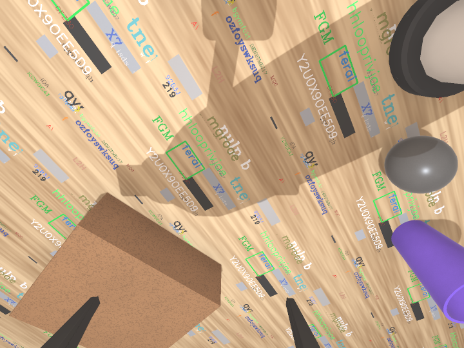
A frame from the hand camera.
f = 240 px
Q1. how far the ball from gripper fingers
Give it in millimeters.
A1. 220 mm

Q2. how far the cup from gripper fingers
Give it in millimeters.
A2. 254 mm

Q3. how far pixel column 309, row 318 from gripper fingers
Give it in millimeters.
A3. 321 mm

